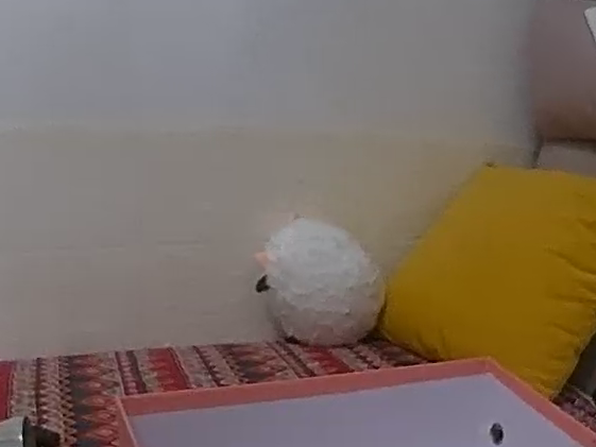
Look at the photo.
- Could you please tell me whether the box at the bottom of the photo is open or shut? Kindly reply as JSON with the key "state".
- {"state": "open"}
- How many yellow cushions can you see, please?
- There is one yellow cushion.
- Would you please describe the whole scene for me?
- A fluffy, round white object that looks like a soft toy rests on a red patterned cover against a pale wall. A bright yellow cushion leans to its right, and a box with a coral-pink rim and a pale inside is in the foreground.
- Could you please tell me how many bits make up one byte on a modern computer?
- Eight bits.
- What's the minimum gripper opening that fits around the round white plush located at x=319, y=280?
- 7.2in
